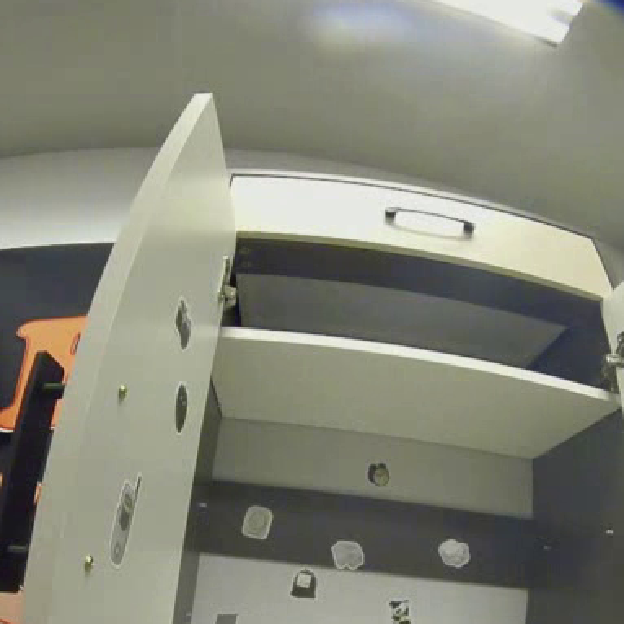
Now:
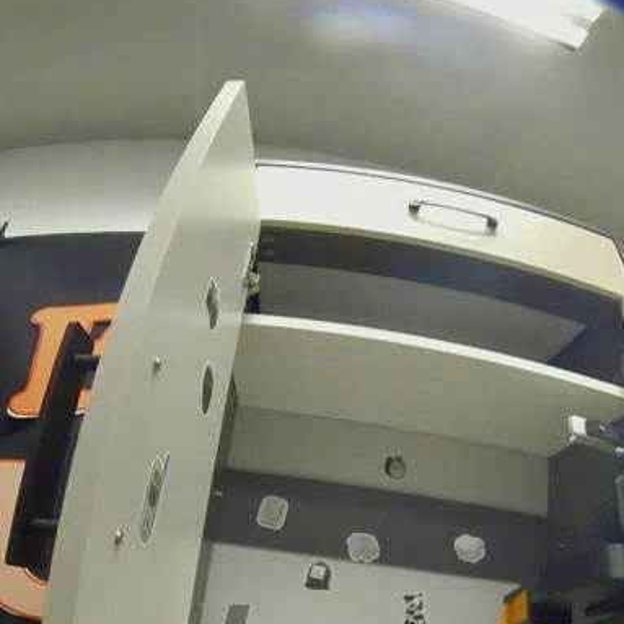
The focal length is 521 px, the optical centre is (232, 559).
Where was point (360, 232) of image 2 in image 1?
[336, 241]
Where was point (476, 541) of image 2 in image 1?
[461, 546]
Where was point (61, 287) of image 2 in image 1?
[47, 300]
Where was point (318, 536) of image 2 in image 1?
[303, 545]
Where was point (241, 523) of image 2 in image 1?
[226, 534]
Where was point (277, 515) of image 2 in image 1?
[262, 525]
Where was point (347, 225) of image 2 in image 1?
[323, 235]
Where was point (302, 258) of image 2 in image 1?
[280, 268]
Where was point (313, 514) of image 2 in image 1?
[298, 523]
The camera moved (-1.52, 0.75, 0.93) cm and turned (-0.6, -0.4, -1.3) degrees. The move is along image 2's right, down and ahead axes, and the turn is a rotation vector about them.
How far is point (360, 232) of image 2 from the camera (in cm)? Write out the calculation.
Same point in image 1: (336, 241)
Lens distortion: too large to triangulate
Depth by eye ≈ 50.6 cm
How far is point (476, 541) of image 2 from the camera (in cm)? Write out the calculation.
Same point in image 1: (461, 546)
Lens distortion: too large to triangulate
Depth by eye ≈ 70.3 cm
